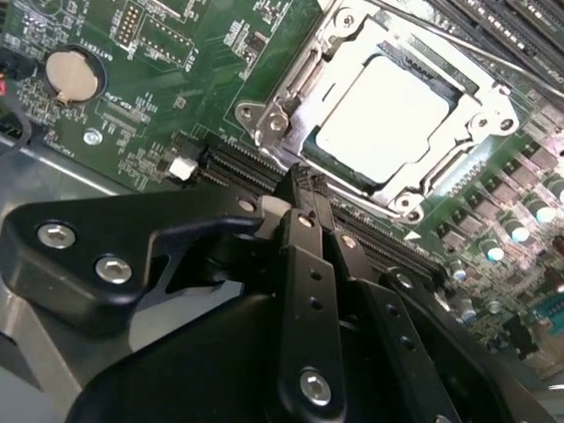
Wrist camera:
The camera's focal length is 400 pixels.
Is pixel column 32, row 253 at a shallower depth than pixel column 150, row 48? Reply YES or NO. YES.
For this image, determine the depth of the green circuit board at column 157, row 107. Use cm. 16.6 centimeters.
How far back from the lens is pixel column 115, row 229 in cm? 7.8 centimeters.
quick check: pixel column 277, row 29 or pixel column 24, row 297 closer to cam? Pixel column 24, row 297.
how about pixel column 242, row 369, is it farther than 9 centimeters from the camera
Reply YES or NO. NO.
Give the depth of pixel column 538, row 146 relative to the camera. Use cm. 16.9 centimeters.
